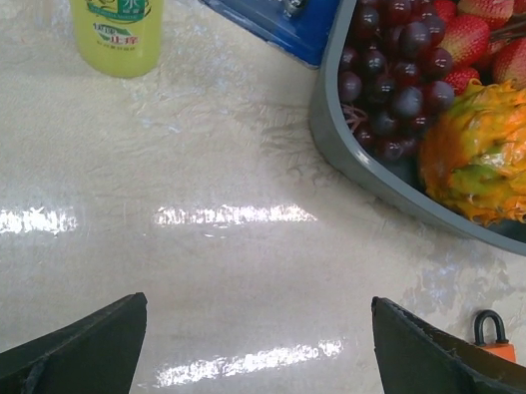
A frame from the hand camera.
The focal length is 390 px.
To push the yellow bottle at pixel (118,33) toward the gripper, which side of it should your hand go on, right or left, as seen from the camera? left
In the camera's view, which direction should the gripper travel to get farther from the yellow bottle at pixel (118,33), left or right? right
